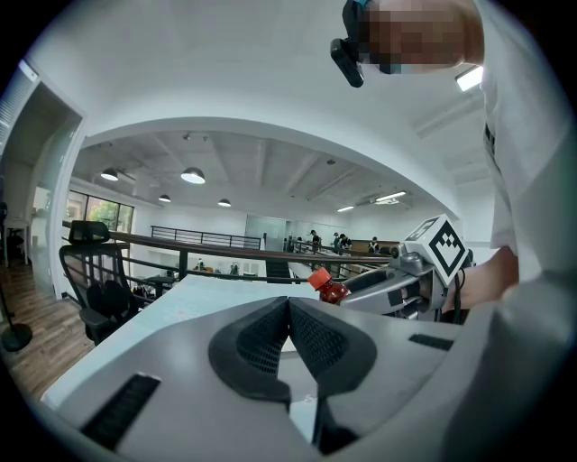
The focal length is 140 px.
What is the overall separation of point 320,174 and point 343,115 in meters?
3.186

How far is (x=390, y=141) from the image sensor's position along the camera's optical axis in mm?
1507

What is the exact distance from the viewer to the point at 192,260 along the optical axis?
191.33 inches

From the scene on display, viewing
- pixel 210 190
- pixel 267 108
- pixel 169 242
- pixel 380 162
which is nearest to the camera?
pixel 169 242

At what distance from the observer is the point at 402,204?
13.352 feet

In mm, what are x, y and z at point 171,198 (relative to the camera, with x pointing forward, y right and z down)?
(5150, -5425, -1475)

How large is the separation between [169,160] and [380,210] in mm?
8496

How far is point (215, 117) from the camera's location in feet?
3.151

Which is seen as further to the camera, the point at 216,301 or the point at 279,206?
the point at 279,206

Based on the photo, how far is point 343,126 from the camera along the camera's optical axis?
4.221 feet

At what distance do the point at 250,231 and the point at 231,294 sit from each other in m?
5.505

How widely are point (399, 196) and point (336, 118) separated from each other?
13.861ft

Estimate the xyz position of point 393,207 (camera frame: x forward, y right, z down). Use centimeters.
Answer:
(472.2, 434.1, -92.2)

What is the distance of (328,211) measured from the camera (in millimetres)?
6574

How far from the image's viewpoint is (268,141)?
3184 mm

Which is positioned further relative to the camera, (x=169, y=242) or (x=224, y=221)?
(x=224, y=221)

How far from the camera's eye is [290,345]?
1.091 feet
